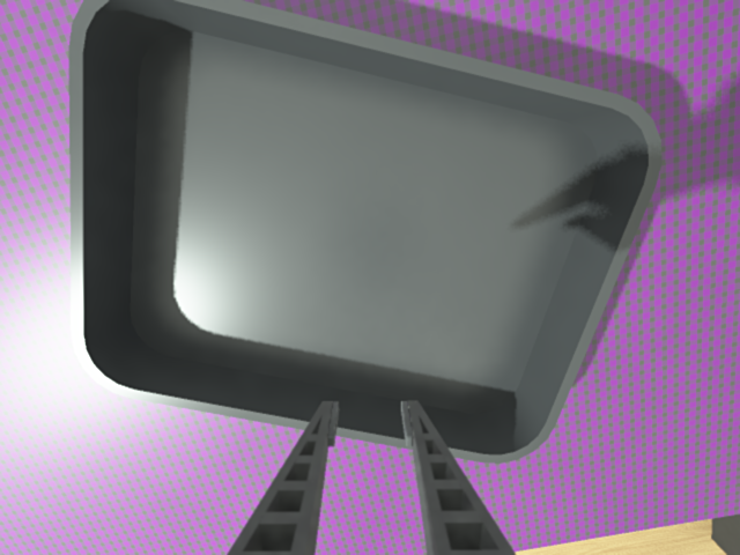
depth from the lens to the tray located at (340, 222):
0.238 meters
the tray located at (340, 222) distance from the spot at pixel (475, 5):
0.151 meters
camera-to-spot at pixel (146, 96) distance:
0.217 meters
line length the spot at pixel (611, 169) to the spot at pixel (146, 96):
0.289 meters
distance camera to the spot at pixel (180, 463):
0.294 meters
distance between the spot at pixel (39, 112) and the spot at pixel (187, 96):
0.097 meters
